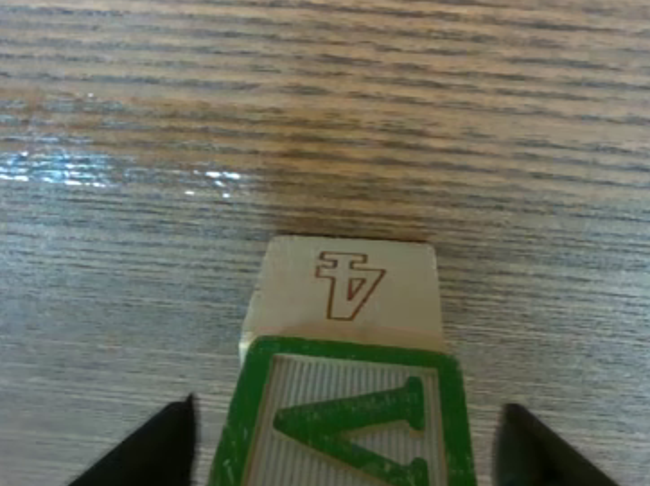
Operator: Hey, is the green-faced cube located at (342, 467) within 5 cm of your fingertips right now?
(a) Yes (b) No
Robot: a
